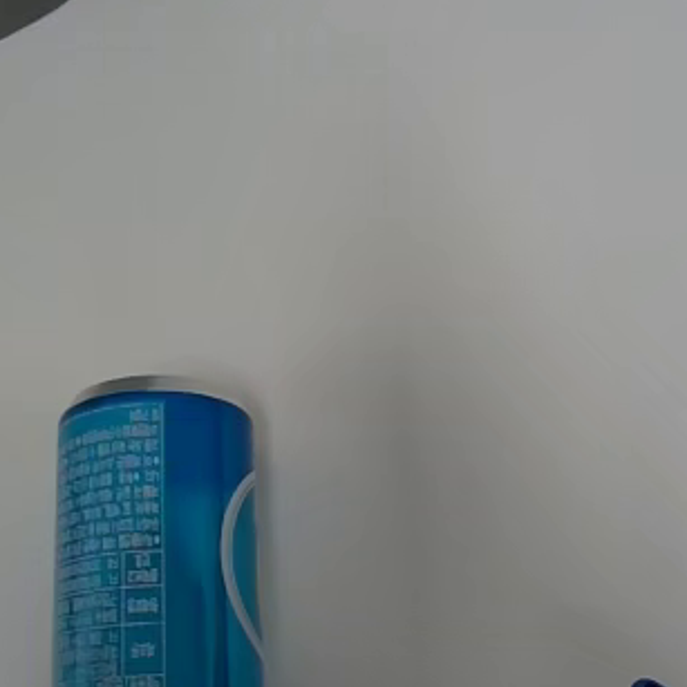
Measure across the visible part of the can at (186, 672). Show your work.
Actual size ≈ 4.9 cm
Endpoints: (54, 672), (262, 672)
Size in the image = 262 - 54 = 208 px
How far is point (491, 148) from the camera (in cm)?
28.5
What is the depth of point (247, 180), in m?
0.294
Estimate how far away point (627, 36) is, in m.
0.290
